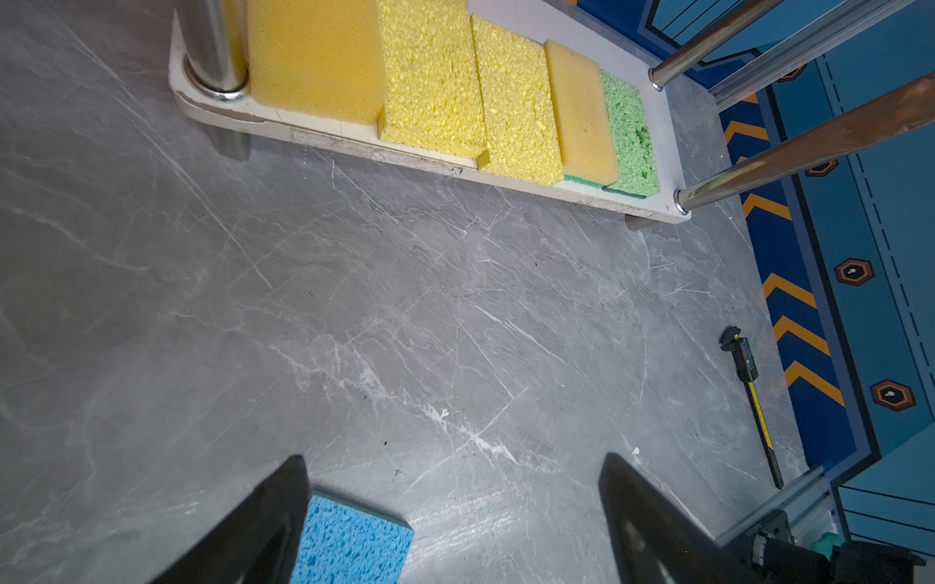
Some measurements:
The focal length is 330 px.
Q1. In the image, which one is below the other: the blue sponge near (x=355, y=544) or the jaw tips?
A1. The blue sponge near (x=355, y=544)

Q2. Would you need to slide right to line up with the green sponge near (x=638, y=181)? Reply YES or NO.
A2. YES

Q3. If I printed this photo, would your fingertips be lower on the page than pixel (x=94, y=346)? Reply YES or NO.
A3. YES

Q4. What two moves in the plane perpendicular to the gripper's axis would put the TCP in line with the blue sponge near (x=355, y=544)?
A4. Left 0.062 meters / down 0.142 meters

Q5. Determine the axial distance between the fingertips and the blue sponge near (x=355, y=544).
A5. Roughly 0.057 meters

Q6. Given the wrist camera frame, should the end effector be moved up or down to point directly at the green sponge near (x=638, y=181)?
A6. Up

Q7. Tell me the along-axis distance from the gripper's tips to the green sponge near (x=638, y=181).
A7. Roughly 0.266 meters

